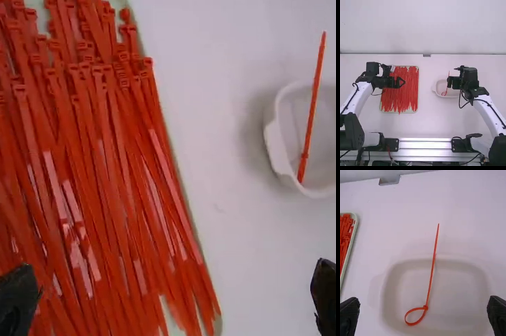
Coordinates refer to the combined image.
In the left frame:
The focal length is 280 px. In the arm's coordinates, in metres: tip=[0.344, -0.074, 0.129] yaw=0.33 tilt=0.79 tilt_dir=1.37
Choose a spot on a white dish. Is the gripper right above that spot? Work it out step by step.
White dish: pixel (272, 137)
Where the gripper would land: (89, 252)
Gap right in the picture ~ 0.182 m
Gap up in the picture ~ 0.116 m
Picture right, in the arm's axes = (cos(yaw), sin(yaw)) = (cos(0.33), sin(0.33)) = (0.946, 0.324)
Picture up, in the arm's axes = (-sin(yaw), cos(yaw)) = (-0.324, 0.946)
Move = gap right * picture right + gap up * picture up = 0.182 * (0.946, 0.324) + 0.116 * (-0.324, 0.946) = (0.135, 0.169) m
Target = tip + move = (0.344, -0.074) + (0.135, 0.169) = (0.479, 0.095) m
Distance to move = sqrt(0.135**2 + 0.169**2) = 0.216 m
Lined up (within 0.02 m)? 0.216 >= 0.02, so no
